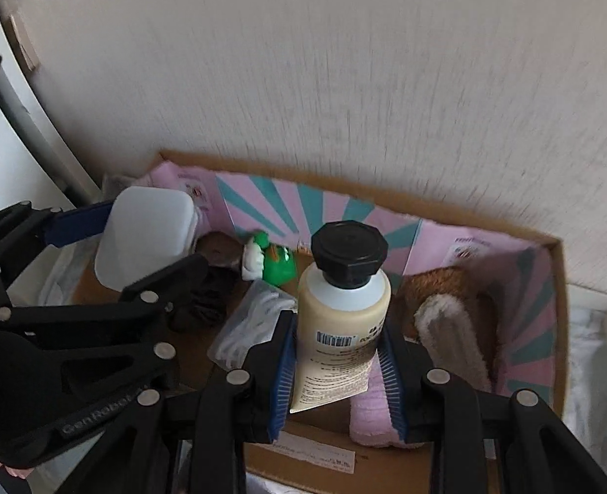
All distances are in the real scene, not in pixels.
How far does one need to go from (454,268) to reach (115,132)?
30.3 cm

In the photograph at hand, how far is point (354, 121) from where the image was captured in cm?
14.5

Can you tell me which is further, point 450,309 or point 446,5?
point 450,309

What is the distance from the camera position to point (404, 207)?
0.558 ft

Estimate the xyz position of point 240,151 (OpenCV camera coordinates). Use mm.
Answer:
(-43, -62, 189)

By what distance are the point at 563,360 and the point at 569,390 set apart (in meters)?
0.13

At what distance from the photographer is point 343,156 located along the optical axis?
6.61 inches

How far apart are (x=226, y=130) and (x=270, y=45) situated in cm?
7.0

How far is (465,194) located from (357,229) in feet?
0.35

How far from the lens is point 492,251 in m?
0.17

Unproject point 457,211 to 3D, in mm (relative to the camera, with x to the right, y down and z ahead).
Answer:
(90, -21, 161)

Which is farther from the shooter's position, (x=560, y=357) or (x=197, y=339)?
(x=197, y=339)

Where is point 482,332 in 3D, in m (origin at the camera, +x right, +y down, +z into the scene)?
(0.137, 0.068, 0.198)

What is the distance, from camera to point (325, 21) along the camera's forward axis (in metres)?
0.10

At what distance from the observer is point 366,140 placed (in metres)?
0.15

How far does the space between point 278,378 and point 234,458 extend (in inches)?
1.22

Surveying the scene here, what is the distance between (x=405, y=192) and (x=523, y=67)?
0.10 m

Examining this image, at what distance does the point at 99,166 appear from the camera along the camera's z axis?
0.28 meters

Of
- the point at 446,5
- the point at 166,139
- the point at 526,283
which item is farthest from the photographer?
the point at 166,139

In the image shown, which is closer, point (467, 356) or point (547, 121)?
point (547, 121)

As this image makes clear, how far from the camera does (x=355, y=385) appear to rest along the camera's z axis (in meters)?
0.11

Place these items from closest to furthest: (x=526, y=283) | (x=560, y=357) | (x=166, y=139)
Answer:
(x=560, y=357)
(x=526, y=283)
(x=166, y=139)

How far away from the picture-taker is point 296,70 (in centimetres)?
12.8
